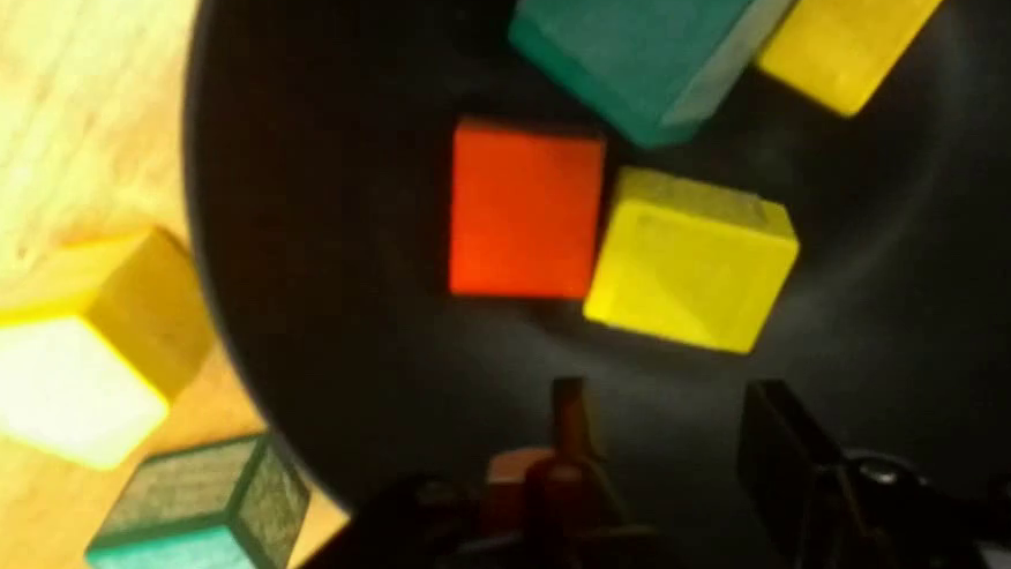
**To touch the yellow cube @ [693, 256] and then the red cube @ [526, 210], should the gripper travel to the left or right?**
Left.

**After mirroring the image left-to-right, which would appear higher, the yellow cube @ [693, 256] or the green block @ [646, 25]?**
The green block.

**Which vertical edge of the frame is the closest one to the yellow cube @ [693, 256], left or right?**
Right.

